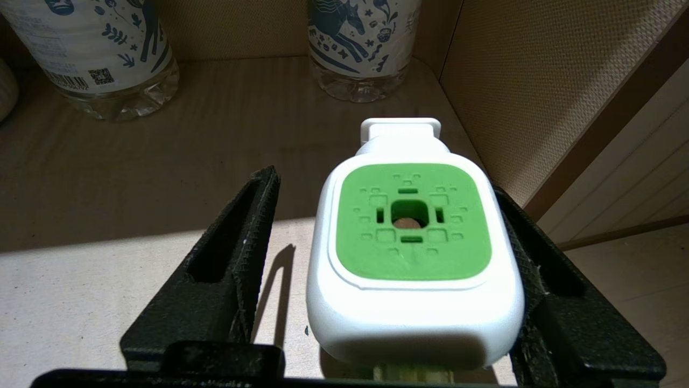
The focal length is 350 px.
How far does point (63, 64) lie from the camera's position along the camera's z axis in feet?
0.58

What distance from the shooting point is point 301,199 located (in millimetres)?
181

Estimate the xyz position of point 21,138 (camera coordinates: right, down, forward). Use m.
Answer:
(-0.188, -0.033, 0.198)

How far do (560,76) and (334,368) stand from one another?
0.15 m

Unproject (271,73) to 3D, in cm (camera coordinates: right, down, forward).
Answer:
(-5.4, -8.7, 24.9)

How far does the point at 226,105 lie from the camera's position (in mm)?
225

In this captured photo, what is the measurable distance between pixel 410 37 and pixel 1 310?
232 millimetres

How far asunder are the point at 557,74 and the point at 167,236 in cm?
18.5

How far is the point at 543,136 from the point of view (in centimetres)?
15.3

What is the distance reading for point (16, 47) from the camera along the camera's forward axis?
222mm

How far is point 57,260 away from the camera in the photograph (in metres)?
0.15

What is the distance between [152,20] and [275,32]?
0.270 feet

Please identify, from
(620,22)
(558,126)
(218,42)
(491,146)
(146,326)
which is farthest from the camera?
(218,42)

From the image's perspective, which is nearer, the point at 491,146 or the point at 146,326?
the point at 146,326

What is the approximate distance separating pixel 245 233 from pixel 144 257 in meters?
0.10

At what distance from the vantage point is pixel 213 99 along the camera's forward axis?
0.23m

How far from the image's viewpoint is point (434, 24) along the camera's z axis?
0.761ft

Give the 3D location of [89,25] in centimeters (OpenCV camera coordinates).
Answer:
(-12.3, -8.1, 16.4)

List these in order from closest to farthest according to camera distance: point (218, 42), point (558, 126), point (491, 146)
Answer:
point (558, 126)
point (491, 146)
point (218, 42)

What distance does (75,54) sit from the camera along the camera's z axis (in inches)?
6.75

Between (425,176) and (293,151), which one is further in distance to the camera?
(293,151)

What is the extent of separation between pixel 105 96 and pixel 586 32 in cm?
23.5
